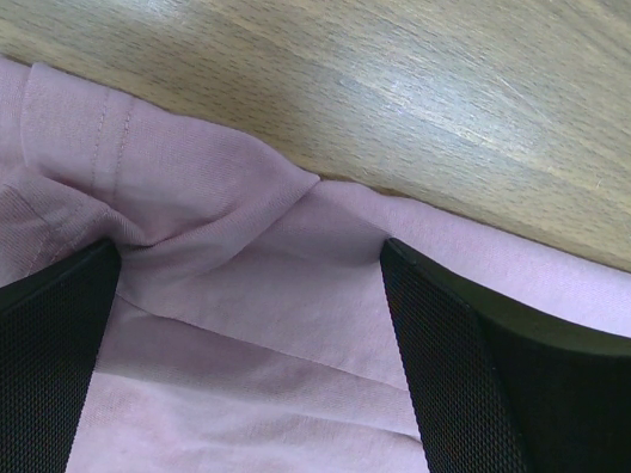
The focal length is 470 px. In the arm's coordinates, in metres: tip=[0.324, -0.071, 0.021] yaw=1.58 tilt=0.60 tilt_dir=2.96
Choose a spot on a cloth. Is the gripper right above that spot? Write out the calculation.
Cloth: pixel (247, 358)
Spot straight below the gripper: (245, 249)
Offset right in the image ≈ 0.000 m
Offset up in the image ≈ -0.040 m
Image right, in the arm's axes = (cos(yaw), sin(yaw)) = (cos(1.58), sin(1.58)) = (-0.009, 1.000)
Image up, in the arm's axes = (-sin(yaw), cos(yaw)) = (-1.000, -0.009)
Move = offset right × image right + offset up × image up = 0.000 × (-0.009, 1.000) + (-0.040) × (-1.000, -0.009) = (0.040, 0.000) m
Target = tip + move = (0.324, -0.071) + (0.040, 0.000) = (0.364, -0.071) m
Length of the move = √(0.040² + 0.000²) = 0.040 m
Lined up (within 0.02 m)? 0.040 ≥ 0.02, so no
